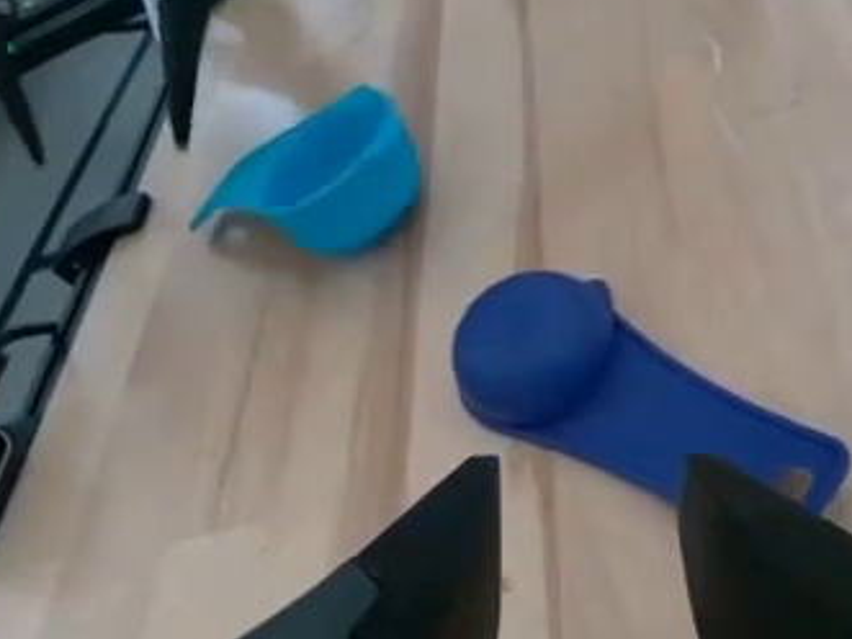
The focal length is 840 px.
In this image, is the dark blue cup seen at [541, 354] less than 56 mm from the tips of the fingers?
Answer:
no
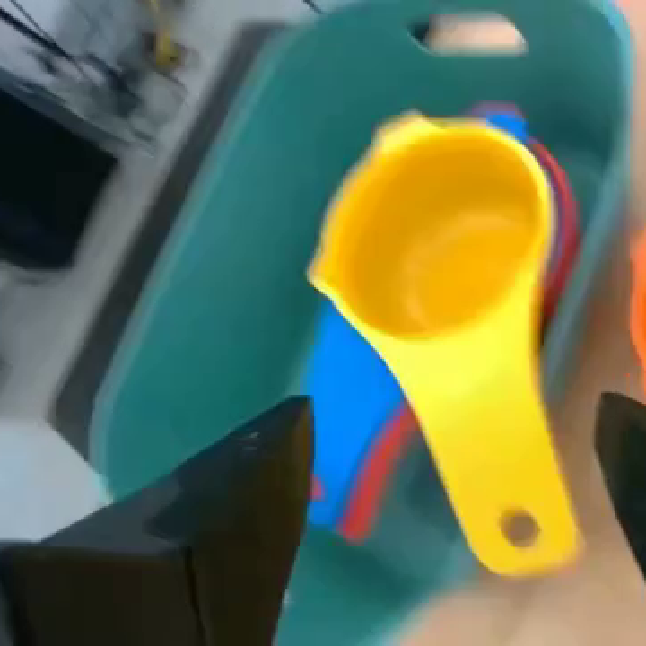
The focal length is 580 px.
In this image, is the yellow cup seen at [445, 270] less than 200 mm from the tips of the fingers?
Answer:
yes
